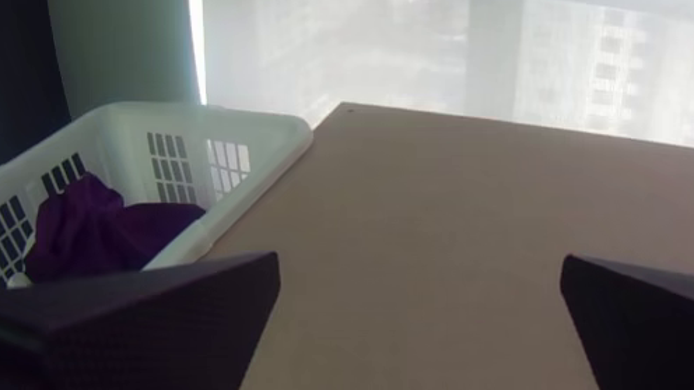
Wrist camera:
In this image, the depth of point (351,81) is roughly 82.8 cm.
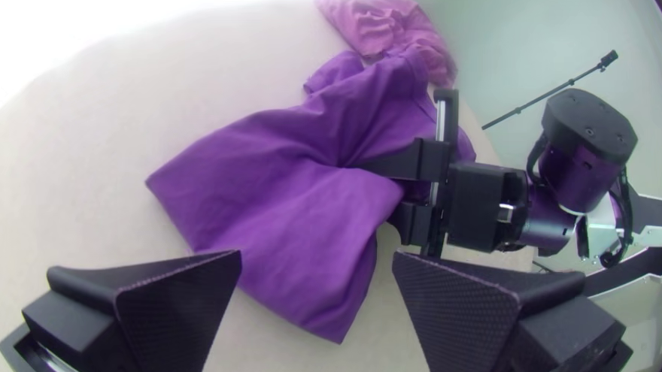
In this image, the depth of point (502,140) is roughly 136.1 cm.
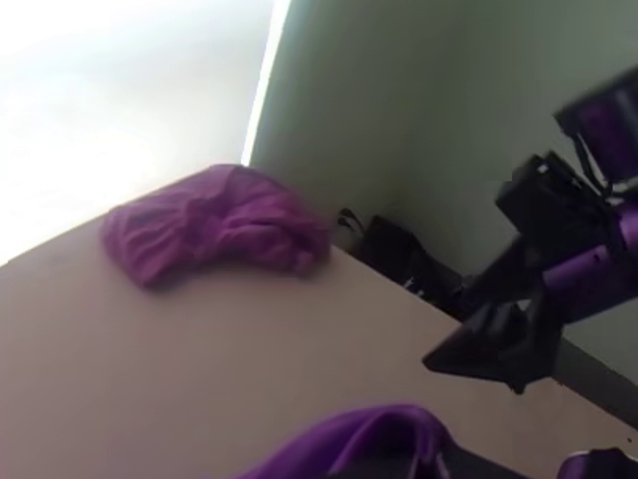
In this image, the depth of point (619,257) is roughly 28.5 cm.
